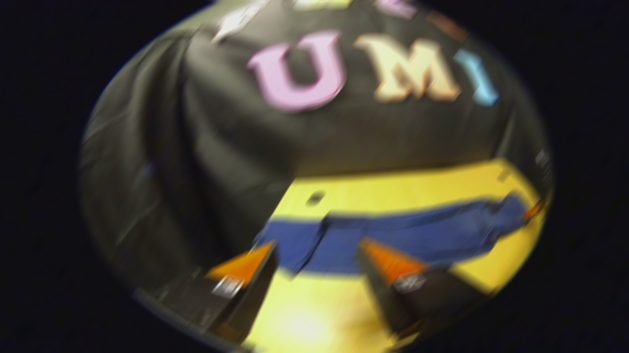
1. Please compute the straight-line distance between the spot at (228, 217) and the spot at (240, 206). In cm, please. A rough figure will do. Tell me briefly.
Best guess: 10 centimetres.
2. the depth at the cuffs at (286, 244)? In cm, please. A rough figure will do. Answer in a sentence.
I'd estimate 37 centimetres.
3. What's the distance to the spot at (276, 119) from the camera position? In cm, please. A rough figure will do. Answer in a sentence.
I'd say 48 centimetres.
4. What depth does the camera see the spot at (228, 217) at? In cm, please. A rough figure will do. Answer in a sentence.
The depth is 72 centimetres.
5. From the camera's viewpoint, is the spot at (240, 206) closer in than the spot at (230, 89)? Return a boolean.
false
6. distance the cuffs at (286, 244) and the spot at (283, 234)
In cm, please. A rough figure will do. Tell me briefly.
About 4 centimetres apart.
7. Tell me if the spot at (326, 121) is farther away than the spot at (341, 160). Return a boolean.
false
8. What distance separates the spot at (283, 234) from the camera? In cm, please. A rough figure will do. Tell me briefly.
40 centimetres.
